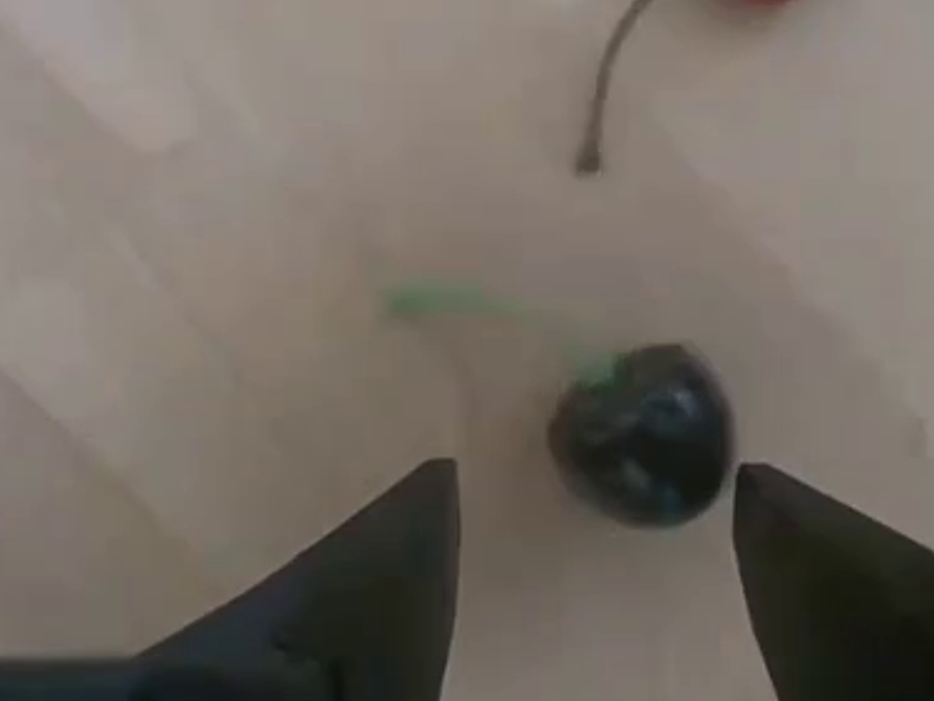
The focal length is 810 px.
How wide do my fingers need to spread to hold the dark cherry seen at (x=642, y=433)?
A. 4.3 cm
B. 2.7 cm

B

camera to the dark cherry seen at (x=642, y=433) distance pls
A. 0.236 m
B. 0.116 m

B

